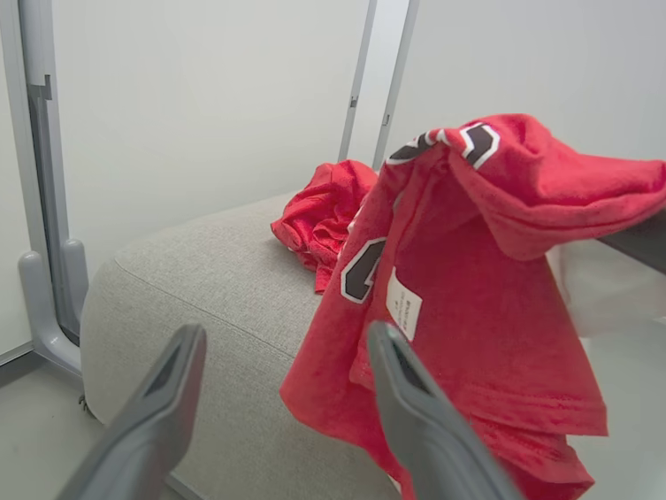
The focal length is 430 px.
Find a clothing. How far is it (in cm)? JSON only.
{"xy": [486, 193], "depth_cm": 15.6}
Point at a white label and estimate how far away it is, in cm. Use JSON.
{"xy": [403, 302], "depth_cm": 22.7}
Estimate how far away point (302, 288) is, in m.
0.451
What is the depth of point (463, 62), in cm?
121.7
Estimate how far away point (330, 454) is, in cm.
36.6
